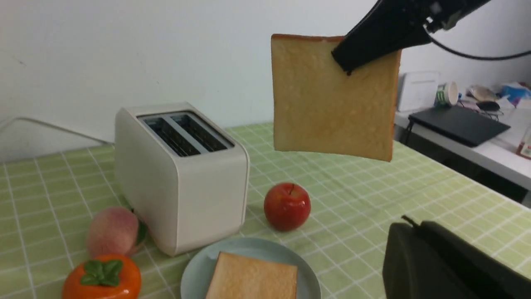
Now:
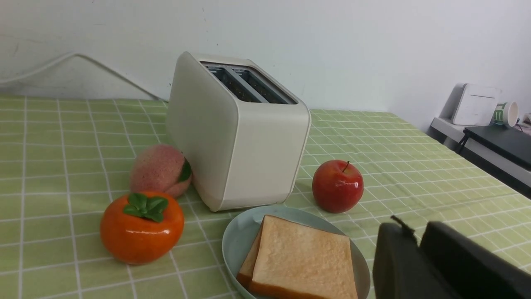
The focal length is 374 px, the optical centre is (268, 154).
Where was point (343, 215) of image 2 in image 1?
[296, 232]
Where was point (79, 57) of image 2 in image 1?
[20, 119]
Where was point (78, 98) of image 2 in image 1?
[26, 158]
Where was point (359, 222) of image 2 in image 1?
[311, 236]
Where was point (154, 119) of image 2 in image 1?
[106, 166]
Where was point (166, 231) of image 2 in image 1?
[126, 291]
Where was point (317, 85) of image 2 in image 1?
[264, 100]
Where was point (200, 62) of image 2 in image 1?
[137, 117]
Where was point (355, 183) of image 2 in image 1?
[301, 203]
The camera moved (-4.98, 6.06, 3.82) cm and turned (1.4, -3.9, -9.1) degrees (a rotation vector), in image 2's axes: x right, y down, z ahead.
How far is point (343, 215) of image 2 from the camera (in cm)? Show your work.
In image 1: (296, 232)
Lens distortion: small
Corrected for the turn = (296, 232) rotated by (-1.4, 3.9, 9.1) degrees = (308, 248)
Parallax in x = 308 - 343 = -35 px
Pixels from centre = 308 - 268 = 40 px
Depth = (focal length · move right - pixels from centre · move ahead) / parallax = (374 · (-4.98) - 40 · 3.82) / (-35) = (-1862.52 - 152.8) / (-35) = -2015.32 / (-35) = 57.6 cm
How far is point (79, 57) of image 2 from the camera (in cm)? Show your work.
In image 1: (20, 119)
Lens distortion: small
Corrected for the turn = (20, 119) rotated by (-1.4, 3.9, 9.1) degrees = (63, 94)
Parallax in y = 94 - 57 = 37 px
Pixels from centre = 94 - 154 = -60 px
Depth = (focal length · move down - pixels from centre · move ahead) / parallax = (374 · 6.06 - (-60) · 3.82) / 37 = (2266.44 - (-229.2)) / 37 = 2495.64 / 37 = 67.4 cm
